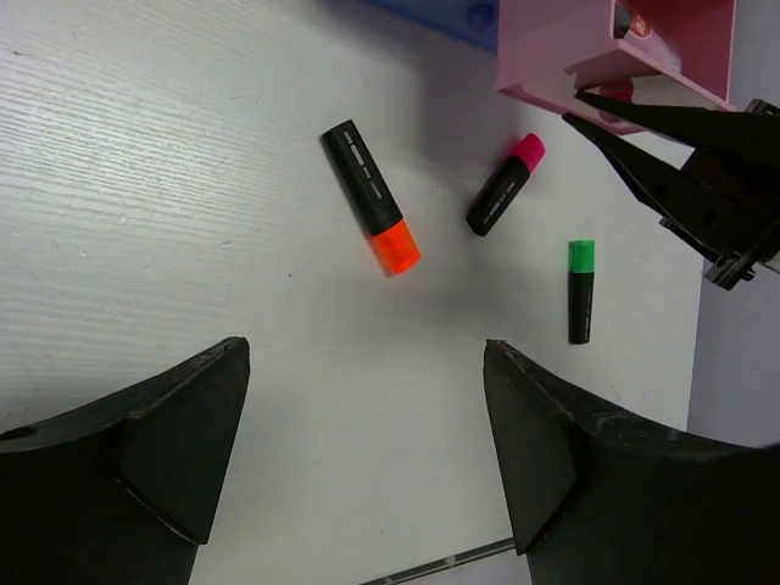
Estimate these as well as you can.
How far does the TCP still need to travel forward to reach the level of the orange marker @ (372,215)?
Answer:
16.1 cm
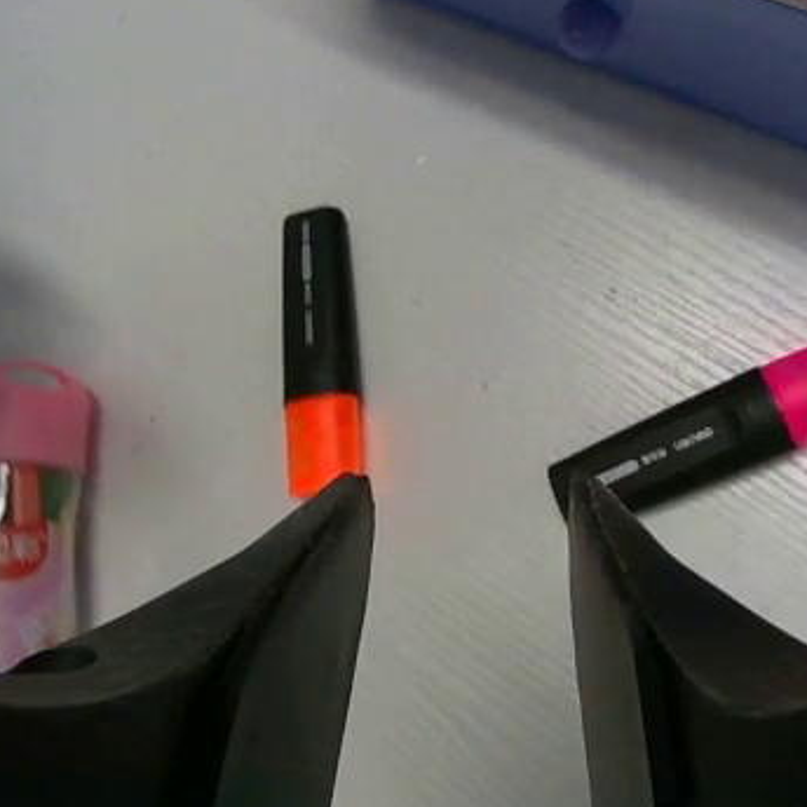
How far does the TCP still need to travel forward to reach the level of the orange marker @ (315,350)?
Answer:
13.2 cm
